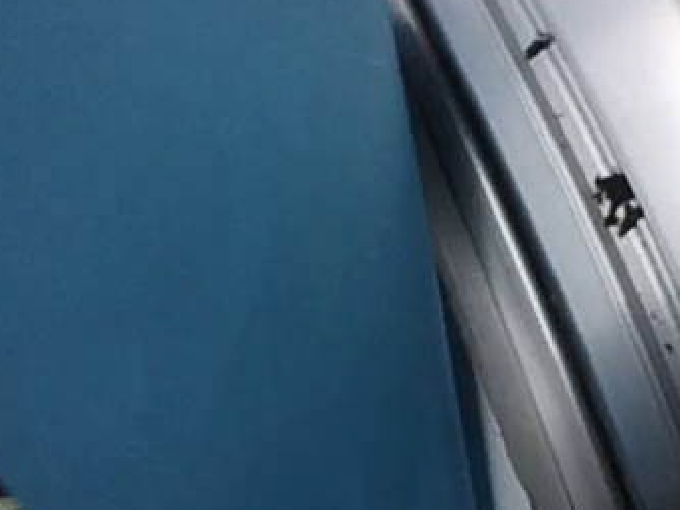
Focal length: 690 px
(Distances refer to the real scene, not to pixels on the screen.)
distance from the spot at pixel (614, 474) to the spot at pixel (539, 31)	0.072 meters
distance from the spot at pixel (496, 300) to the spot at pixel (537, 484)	0.031 meters
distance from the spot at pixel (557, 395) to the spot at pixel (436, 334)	0.022 meters
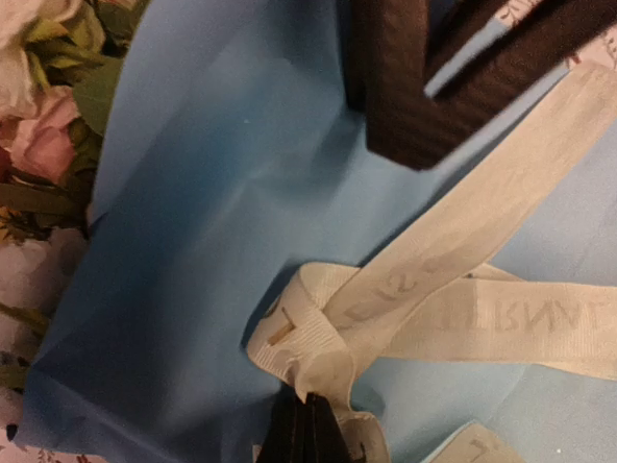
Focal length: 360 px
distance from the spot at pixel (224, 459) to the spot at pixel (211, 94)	0.123 meters
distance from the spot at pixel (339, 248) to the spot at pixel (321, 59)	0.062 meters
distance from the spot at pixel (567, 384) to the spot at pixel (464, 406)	0.038 meters
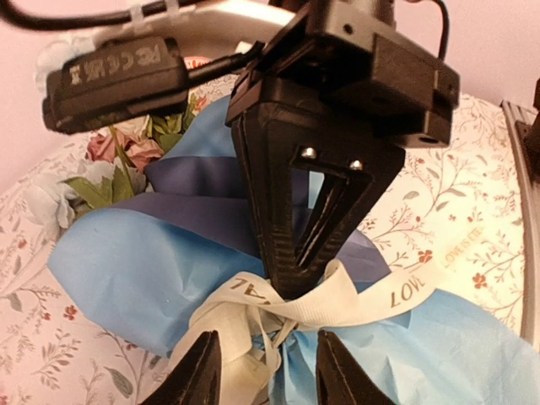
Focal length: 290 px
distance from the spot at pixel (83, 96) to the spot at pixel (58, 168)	0.423 meters
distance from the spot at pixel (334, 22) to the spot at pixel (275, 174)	0.053 meters
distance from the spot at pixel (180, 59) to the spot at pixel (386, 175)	0.089 meters
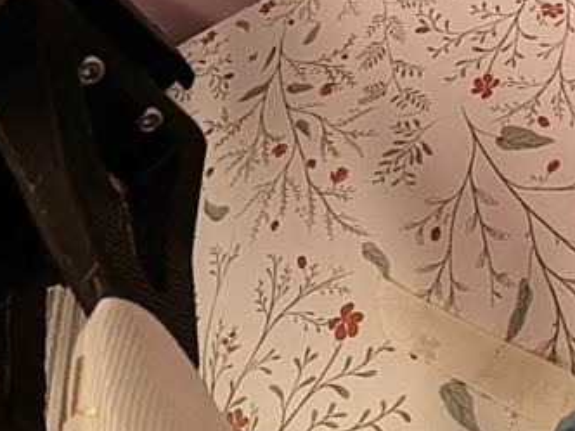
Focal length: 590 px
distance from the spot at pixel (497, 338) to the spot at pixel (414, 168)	0.115 meters
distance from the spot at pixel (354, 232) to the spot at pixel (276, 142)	0.106 meters
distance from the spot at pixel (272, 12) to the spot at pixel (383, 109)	0.194 meters
